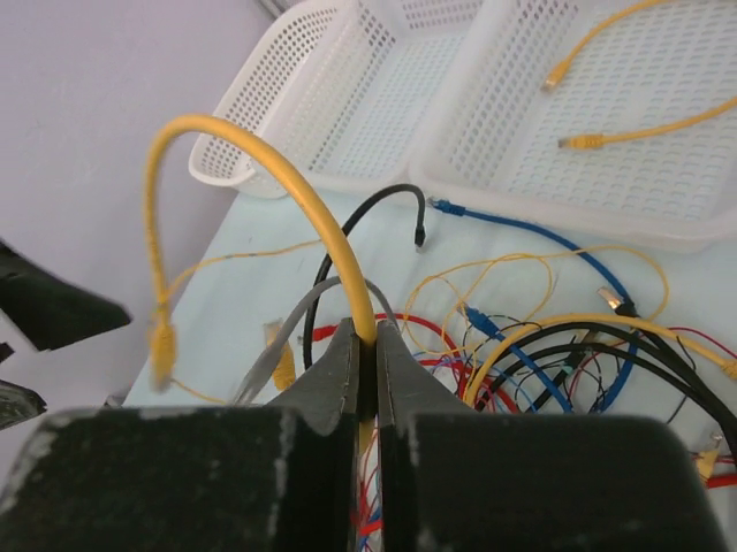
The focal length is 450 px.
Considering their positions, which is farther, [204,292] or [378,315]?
[204,292]

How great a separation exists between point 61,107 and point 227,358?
0.421 meters

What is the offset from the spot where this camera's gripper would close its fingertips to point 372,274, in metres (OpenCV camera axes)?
(0.000, -0.022, 0.375)

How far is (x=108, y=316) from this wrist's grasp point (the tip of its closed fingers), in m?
0.197

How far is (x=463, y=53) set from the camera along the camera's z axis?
432 millimetres

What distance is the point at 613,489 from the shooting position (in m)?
0.031

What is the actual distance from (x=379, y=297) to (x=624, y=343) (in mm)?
246

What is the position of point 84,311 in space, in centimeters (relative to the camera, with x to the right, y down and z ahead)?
(-17.2, 1.9, 26.6)

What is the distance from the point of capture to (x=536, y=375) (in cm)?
37.1

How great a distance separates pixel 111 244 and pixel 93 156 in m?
0.134

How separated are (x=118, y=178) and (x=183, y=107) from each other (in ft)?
0.524

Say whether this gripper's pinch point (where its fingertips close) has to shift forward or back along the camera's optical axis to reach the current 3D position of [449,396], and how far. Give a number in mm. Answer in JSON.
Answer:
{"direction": "back", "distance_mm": 65}

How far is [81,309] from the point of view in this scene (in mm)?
266

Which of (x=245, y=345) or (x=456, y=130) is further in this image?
(x=245, y=345)

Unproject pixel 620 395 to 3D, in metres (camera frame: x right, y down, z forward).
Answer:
(0.184, 0.087, 0.333)

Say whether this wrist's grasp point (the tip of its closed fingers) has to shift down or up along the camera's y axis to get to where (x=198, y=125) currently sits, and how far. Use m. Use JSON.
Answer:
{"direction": "up", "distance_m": 0.064}

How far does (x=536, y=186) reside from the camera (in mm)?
441

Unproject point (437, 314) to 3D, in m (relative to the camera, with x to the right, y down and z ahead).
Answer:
(0.064, 0.036, 0.453)

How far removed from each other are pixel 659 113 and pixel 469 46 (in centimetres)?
18.3

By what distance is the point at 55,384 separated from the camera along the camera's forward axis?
0.689 metres

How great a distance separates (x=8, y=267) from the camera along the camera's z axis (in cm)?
25.8

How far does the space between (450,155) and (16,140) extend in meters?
0.580

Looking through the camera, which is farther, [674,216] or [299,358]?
[299,358]

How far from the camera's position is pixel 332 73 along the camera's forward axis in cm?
63.3

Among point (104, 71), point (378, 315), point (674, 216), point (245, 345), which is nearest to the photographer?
point (674, 216)

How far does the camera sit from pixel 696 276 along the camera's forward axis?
337mm

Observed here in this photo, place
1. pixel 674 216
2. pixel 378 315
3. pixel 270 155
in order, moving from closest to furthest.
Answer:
pixel 270 155 < pixel 674 216 < pixel 378 315
